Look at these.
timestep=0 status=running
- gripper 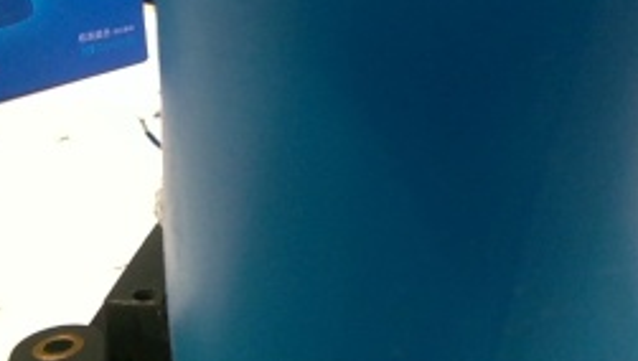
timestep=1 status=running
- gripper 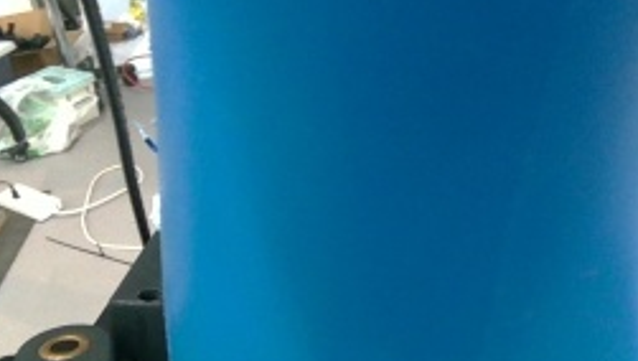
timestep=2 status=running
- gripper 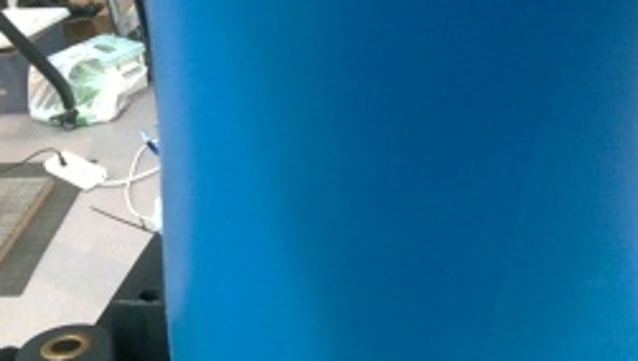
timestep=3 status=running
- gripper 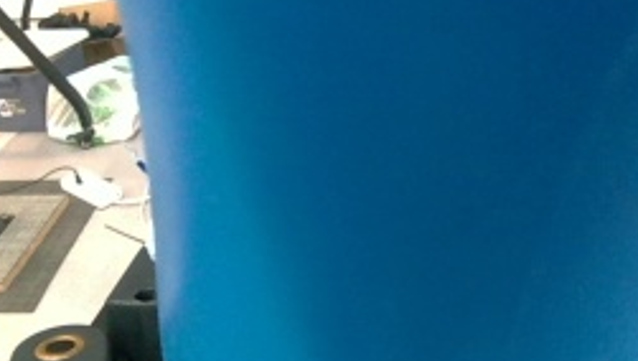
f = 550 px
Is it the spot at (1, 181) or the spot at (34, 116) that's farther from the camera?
spot at (34, 116)
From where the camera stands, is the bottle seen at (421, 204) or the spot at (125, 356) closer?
bottle seen at (421, 204)
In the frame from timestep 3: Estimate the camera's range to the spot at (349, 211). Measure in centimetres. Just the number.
4.4
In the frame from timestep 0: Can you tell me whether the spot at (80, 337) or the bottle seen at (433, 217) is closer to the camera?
bottle seen at (433, 217)
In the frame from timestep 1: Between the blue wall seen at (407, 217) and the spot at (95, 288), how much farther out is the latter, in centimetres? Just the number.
137.6
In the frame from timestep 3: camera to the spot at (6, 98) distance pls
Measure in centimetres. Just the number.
227.3
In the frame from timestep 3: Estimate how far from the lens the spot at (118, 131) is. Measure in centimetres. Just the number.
221.0
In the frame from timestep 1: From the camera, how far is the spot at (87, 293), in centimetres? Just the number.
140.2
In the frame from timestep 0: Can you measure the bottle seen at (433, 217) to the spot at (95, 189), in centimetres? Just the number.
24.0
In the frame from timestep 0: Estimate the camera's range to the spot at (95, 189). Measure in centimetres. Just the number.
25.5
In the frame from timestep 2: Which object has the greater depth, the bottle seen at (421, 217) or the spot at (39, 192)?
spot at (39, 192)
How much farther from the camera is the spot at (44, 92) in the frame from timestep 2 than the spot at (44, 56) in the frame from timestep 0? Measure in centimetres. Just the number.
180.3
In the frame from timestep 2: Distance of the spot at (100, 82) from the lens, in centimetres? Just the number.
218.3
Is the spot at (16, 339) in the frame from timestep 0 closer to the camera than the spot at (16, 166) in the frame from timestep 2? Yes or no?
Yes
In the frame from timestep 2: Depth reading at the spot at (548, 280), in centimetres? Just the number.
4.6
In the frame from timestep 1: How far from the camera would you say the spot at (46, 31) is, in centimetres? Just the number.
290.4
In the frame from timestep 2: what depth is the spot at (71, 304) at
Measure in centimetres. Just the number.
132.0
